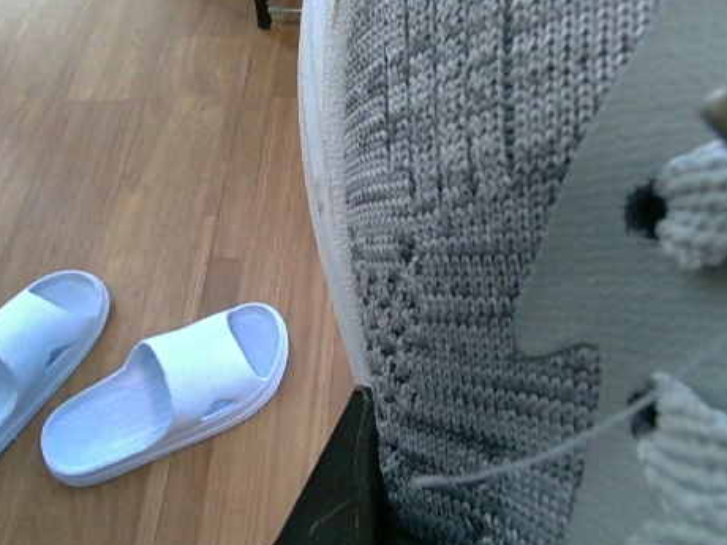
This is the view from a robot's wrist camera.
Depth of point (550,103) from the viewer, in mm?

Looks like 64 mm.

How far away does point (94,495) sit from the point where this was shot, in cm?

Its depth is about 54.3 cm.

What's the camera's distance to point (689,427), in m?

Its depth is about 0.057 m.

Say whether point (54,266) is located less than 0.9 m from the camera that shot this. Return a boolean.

True

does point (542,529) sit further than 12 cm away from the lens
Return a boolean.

False

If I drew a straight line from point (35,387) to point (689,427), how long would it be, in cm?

Around 61.5 cm.

